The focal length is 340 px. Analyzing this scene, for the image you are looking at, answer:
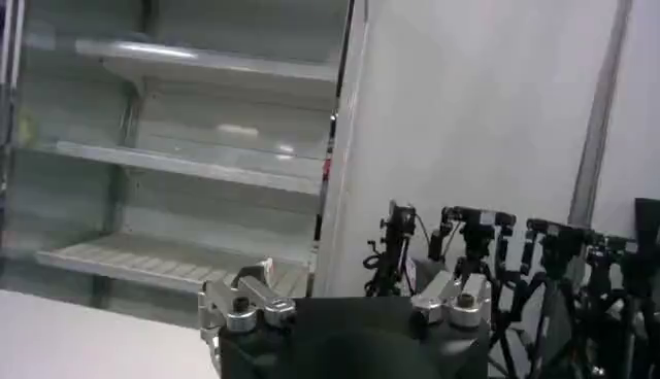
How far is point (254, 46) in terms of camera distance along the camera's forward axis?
1.433 metres

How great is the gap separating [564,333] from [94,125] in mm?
1813

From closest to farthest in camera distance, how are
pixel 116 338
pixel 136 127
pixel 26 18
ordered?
pixel 116 338 → pixel 26 18 → pixel 136 127

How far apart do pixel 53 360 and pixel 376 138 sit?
1.293m

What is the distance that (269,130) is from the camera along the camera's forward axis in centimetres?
142.5

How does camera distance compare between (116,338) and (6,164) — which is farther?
(6,164)

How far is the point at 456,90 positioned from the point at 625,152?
78.9cm

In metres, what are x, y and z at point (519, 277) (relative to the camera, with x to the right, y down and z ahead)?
(0.683, 0.301, 1.252)

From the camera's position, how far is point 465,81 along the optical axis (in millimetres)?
1506

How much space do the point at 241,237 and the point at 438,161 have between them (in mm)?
920

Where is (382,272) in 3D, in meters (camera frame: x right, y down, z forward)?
(0.156, 0.248, 1.109)

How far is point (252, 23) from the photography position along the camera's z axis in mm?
1427

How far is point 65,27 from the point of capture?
3.594ft

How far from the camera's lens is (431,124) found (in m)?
1.522

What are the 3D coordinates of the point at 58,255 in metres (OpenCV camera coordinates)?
(-0.910, 0.198, 1.114)

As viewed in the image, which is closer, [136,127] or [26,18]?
[26,18]

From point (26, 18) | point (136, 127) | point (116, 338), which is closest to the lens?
point (116, 338)

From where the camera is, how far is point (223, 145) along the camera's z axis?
1443 mm

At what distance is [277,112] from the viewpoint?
1.418 metres

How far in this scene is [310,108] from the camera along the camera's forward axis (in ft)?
4.598

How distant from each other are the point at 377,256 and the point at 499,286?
1.458 ft

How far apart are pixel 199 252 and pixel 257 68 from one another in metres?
0.765
